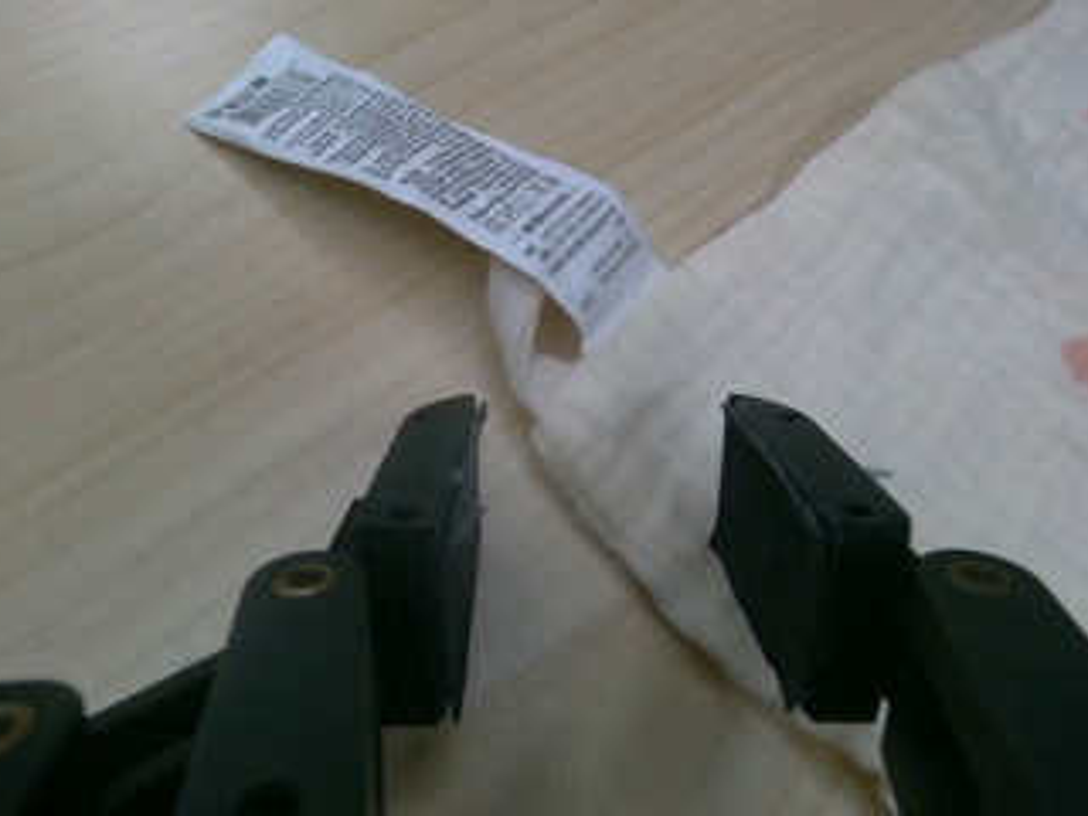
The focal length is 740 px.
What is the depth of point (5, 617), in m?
0.10
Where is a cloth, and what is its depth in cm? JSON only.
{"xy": [977, 297], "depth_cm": 15.2}
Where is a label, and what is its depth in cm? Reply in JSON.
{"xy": [307, 110], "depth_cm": 14.3}
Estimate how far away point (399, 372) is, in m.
0.12
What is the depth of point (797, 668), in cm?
7.5
